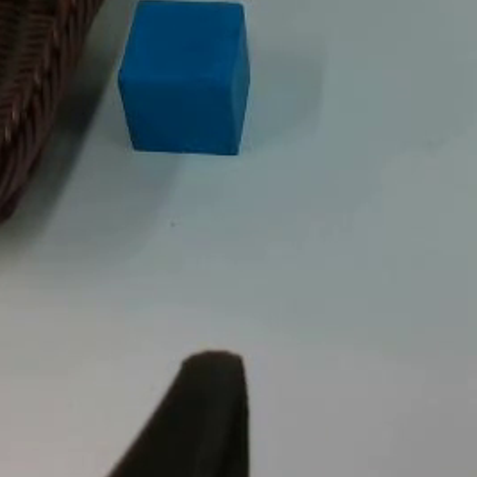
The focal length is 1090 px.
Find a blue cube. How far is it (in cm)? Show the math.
Location: (184, 74)
Opposite edges: (180, 152), (185, 2)
Size in the image = √((185 - 180)² + (152 - 2)²) = 150 px
Actual size ≈ 6.8 cm
Depth = focal length × actual size / size in the image = 1090 × 6.8 / 150 = 49.4 cm
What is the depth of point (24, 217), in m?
0.479
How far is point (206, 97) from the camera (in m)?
0.466
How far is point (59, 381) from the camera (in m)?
0.427
